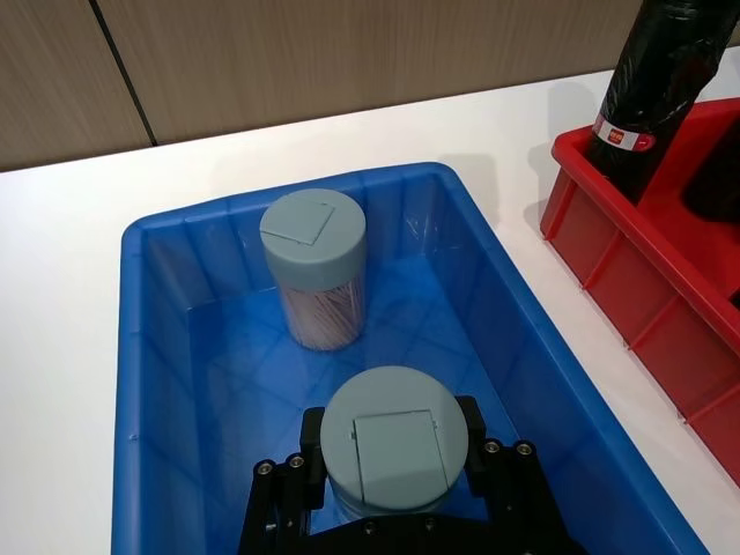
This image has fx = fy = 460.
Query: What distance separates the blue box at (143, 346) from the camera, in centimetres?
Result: 18.2
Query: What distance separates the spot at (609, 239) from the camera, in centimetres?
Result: 25.6
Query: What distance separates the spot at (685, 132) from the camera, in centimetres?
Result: 30.2
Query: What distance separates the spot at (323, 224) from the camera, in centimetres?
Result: 20.6
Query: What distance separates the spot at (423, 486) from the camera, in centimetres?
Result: 14.6
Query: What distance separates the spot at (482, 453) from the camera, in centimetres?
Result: 15.4
